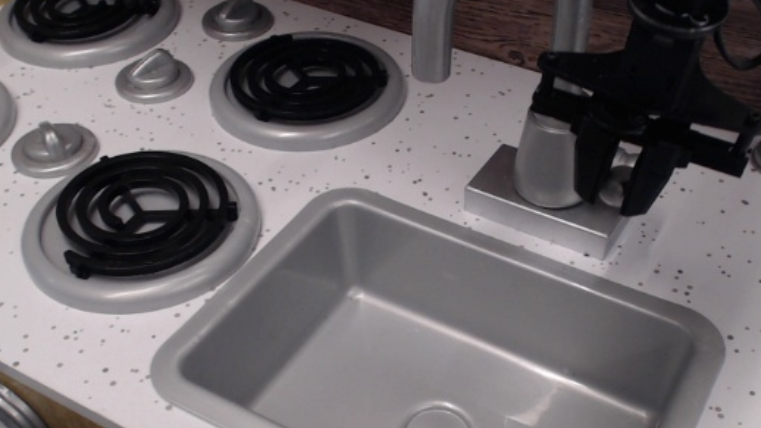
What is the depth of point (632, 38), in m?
0.367
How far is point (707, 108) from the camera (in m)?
0.385
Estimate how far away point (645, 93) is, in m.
0.382
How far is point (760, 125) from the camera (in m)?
0.379
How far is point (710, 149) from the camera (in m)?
0.395
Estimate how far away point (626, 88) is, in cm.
38.4
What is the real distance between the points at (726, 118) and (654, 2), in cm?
6.2
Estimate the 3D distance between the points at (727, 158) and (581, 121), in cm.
6.7
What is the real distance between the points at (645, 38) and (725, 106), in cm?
5.1
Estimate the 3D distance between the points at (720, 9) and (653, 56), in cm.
3.1
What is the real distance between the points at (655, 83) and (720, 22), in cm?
3.6
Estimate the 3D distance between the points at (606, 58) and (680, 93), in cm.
4.6
